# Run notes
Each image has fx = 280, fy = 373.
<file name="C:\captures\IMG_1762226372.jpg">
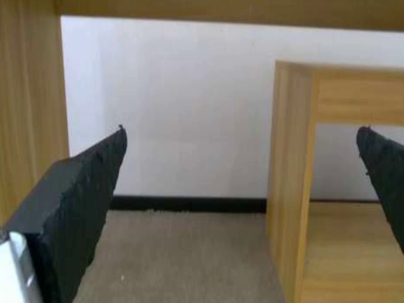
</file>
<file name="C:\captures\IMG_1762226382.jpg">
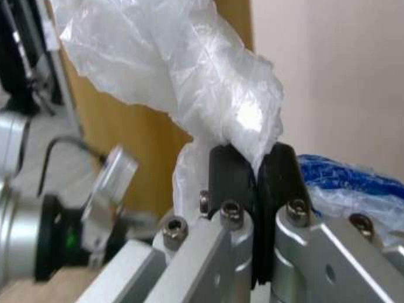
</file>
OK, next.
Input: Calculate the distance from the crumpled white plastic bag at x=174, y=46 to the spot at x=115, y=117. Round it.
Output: 26 centimeters or so.
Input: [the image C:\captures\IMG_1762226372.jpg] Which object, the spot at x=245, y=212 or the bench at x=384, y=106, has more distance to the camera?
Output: Farther: the spot at x=245, y=212
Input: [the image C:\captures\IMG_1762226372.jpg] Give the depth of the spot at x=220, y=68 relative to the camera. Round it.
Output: Around 105 centimeters.
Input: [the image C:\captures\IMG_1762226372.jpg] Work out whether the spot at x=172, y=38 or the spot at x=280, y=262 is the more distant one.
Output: The spot at x=172, y=38 is further.
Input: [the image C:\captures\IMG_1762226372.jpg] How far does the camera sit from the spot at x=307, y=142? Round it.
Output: 61 centimeters or so.
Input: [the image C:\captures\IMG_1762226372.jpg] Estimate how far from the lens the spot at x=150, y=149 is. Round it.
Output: Roughly 113 centimeters.
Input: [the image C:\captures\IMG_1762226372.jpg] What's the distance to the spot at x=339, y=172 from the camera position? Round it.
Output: Maybe 110 centimeters.
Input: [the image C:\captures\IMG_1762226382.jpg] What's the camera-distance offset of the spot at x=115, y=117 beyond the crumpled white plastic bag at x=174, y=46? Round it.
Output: It's 25 centimeters deeper.
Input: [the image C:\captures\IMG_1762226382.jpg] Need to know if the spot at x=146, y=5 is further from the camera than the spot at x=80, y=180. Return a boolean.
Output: false
